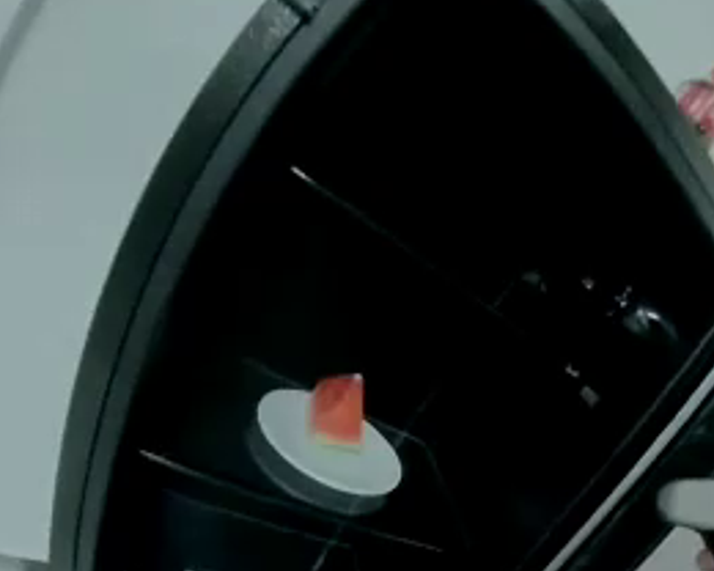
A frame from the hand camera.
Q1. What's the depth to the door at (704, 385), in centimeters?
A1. Roughly 23.9cm from the viewpoint.

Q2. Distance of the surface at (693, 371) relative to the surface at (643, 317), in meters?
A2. Straight line: 0.066m.

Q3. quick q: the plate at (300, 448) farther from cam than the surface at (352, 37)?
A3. yes

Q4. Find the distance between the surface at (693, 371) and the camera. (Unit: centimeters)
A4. Maybe 25.0cm.

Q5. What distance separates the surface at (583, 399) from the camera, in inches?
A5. 13.2in.

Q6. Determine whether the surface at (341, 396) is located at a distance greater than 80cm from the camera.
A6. no

